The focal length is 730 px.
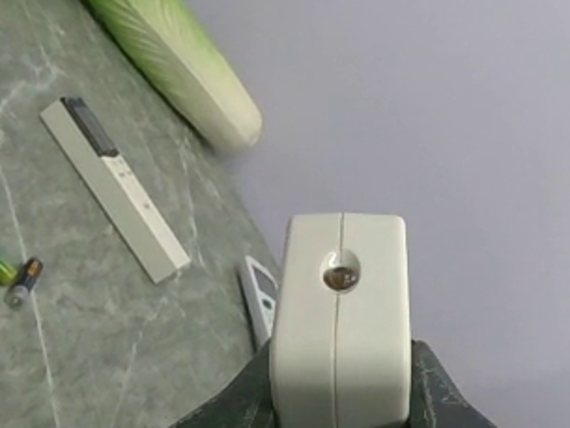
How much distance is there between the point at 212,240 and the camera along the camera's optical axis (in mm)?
718

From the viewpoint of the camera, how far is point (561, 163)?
78.4 centimetres

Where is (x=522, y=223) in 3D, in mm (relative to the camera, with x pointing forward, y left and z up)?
(796, -266, -10)

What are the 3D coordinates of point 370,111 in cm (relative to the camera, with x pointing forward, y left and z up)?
(85.6, -10.1, 11.9)

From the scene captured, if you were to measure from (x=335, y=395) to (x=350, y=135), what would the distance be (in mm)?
778

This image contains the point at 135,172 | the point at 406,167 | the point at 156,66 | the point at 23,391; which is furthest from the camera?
the point at 406,167

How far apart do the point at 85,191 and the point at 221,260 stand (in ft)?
0.585

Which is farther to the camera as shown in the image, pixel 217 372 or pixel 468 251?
pixel 468 251

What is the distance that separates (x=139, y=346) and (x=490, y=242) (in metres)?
0.449

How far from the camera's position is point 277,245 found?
88.7 centimetres

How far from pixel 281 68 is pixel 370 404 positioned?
2.690ft

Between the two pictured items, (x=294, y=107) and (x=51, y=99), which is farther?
(x=294, y=107)

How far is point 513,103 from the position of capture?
2.634 feet

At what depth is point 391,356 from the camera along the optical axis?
9.5cm

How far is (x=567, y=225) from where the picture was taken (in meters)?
0.779

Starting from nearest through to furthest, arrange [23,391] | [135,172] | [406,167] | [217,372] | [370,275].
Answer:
[370,275] → [23,391] → [217,372] → [135,172] → [406,167]

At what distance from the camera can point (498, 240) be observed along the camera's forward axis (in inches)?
31.63

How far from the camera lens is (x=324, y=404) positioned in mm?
97

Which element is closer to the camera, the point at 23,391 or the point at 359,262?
the point at 359,262

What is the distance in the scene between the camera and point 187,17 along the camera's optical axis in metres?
0.790

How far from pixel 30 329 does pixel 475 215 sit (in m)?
0.528

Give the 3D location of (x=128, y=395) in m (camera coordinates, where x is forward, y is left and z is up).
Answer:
(0.466, 0.097, -0.114)

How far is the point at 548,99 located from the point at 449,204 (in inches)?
6.28
